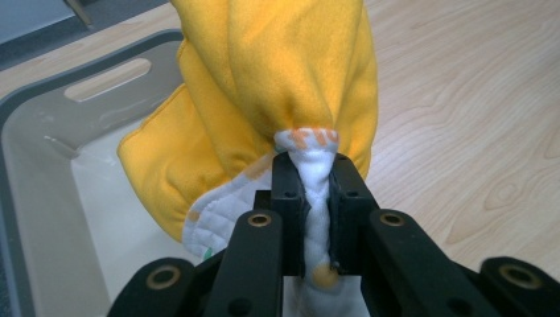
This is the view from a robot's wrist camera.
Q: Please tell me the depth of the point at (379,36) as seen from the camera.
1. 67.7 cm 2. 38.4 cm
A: 2
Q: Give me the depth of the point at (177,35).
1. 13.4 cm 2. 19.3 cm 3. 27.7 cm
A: 3
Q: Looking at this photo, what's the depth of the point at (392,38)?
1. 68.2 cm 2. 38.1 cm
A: 2
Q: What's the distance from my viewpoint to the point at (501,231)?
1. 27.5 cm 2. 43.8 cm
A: 1
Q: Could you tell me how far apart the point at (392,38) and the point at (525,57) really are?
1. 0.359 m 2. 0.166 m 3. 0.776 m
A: 2
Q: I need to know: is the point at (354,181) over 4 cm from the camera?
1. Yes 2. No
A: 1
